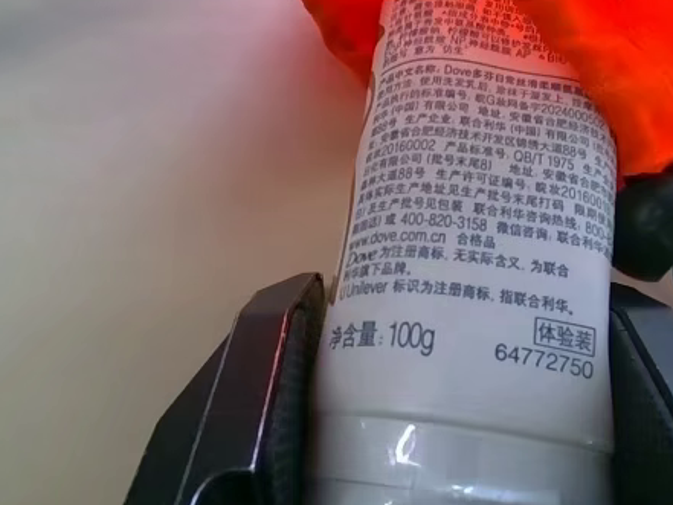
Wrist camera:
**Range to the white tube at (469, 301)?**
7.0 cm, roughly.

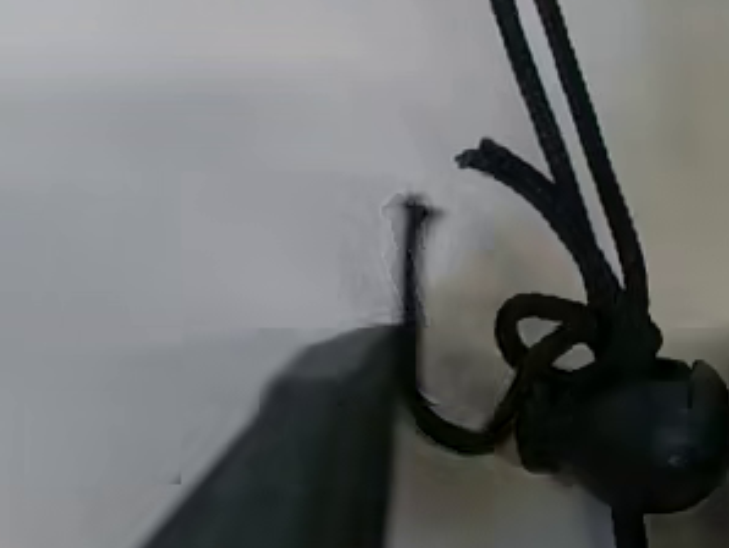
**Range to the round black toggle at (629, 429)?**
8.7 cm, roughly.

